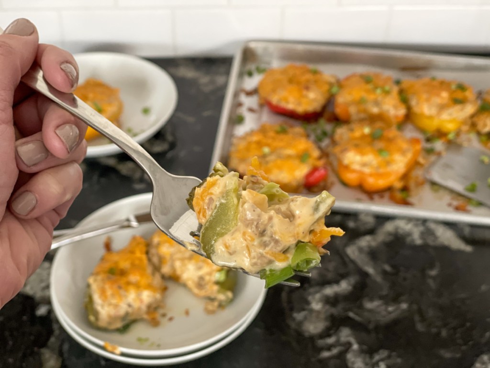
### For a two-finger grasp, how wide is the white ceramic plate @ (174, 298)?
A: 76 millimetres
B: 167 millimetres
B: 167 millimetres

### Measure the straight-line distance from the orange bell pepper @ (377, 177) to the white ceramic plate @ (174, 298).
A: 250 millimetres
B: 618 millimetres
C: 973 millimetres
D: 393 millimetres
A: 250 millimetres

